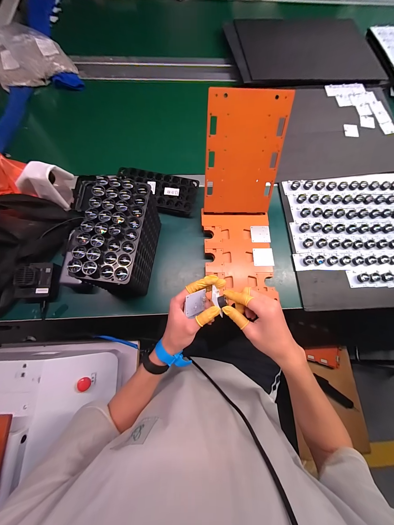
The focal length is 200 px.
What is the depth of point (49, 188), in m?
0.430
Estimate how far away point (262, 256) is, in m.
0.480
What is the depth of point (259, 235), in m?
0.496
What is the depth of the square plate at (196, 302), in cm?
35.4
